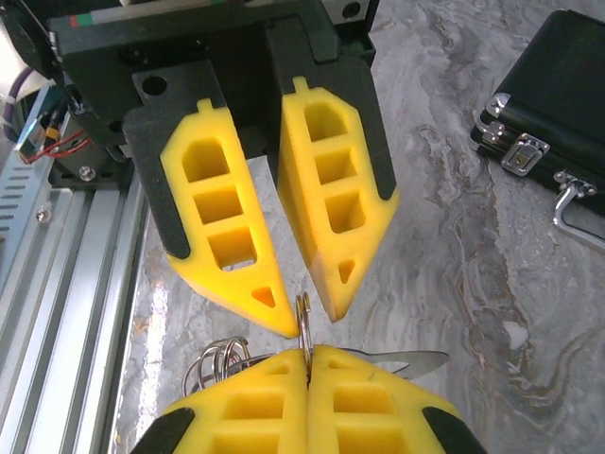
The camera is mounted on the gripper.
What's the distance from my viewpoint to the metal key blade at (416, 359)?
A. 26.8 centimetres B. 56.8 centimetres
A. 26.8 centimetres
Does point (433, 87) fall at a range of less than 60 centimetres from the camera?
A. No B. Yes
B. Yes
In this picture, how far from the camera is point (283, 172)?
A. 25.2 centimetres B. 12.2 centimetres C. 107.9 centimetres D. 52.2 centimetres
B. 12.2 centimetres
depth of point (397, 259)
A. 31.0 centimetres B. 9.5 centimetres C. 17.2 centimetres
A. 31.0 centimetres
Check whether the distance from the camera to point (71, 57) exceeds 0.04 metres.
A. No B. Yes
B. Yes
